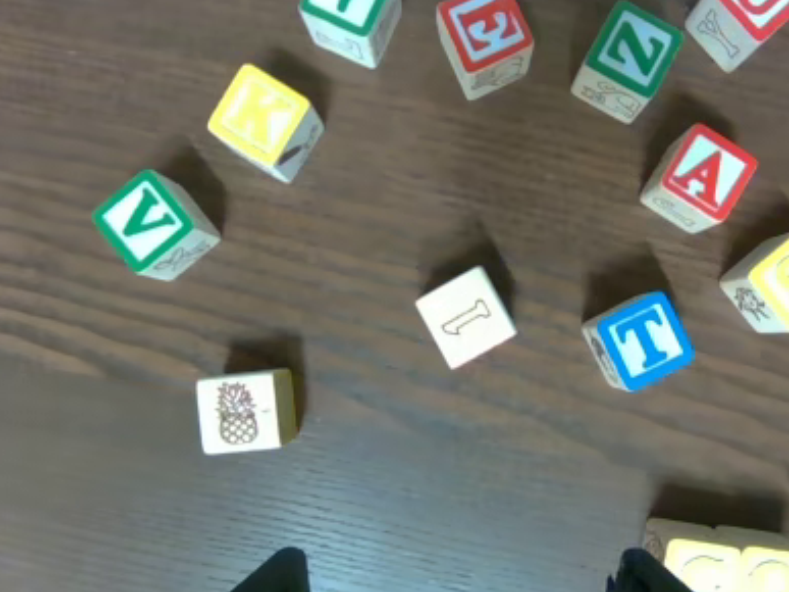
Ignore everything else; how wide is the blue-lettered cube at (639, 341)? Measure in mm. Roughly is fine. Return JSON.
Answer: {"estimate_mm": 34}
Distance of the red-lettered cube at (706, 170) from the lens? Measure in mm. Roughly is fine. Return JSON.
Answer: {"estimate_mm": 256}
Tell me if the red-lettered cube at (706, 170) is wider than 50 millimetres. Return JSON.
Answer: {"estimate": false}
